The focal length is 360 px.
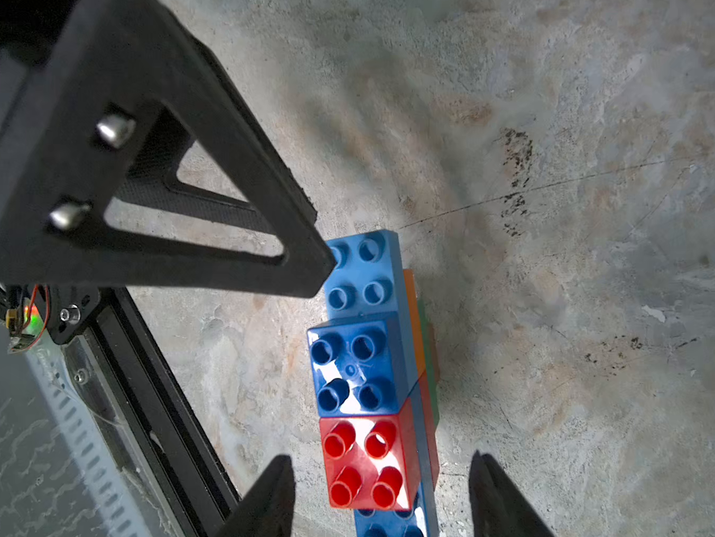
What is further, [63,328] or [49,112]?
[63,328]

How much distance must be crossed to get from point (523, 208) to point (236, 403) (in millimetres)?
230

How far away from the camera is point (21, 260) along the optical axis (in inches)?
3.08

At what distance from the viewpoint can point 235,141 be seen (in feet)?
0.292

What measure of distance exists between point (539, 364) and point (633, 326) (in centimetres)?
5.0

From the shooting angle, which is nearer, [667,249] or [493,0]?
[667,249]

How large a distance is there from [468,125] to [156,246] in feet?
0.587

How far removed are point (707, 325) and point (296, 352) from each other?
232 millimetres

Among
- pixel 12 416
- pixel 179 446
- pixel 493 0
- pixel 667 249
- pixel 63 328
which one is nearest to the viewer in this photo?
pixel 667 249

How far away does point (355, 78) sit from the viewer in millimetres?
232

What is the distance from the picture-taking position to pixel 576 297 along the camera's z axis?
191 mm

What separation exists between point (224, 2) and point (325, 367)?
0.265 m

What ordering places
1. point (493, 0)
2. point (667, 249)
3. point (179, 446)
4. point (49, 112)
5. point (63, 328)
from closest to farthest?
point (49, 112) → point (667, 249) → point (493, 0) → point (179, 446) → point (63, 328)

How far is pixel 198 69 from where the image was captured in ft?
0.258

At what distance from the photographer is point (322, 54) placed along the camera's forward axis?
9.43 inches

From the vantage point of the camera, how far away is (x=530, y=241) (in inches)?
7.80

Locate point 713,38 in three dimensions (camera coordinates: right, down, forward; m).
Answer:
(0.176, -0.106, 0.170)

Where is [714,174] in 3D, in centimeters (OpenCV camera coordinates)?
(17.7, -4.3, 17.0)

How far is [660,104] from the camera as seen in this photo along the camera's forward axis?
0.177m

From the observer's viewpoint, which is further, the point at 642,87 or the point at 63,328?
the point at 63,328

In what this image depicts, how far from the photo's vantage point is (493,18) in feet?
0.669

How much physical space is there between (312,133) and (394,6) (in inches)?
3.45

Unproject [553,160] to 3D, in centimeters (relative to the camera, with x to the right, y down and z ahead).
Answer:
(10.9, -5.6, 19.4)
